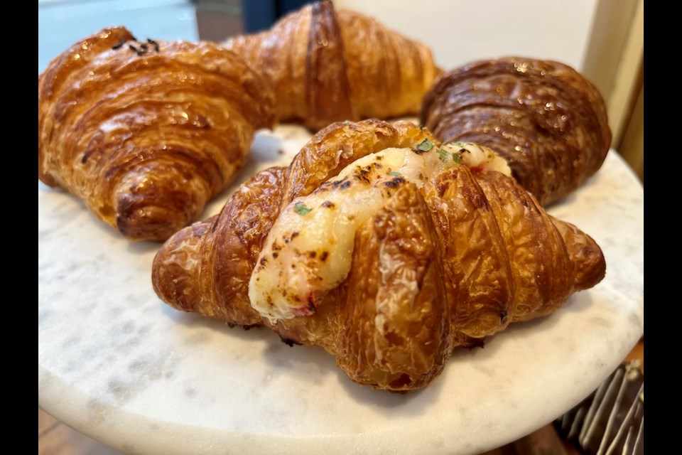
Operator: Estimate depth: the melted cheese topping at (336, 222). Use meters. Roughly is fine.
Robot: 0.24 m.
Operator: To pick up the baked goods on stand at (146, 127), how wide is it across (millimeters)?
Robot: 101 mm.
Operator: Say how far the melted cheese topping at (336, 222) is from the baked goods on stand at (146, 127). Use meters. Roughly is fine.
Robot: 0.14 m.
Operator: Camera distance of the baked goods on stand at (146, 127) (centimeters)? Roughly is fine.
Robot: 34 cm.
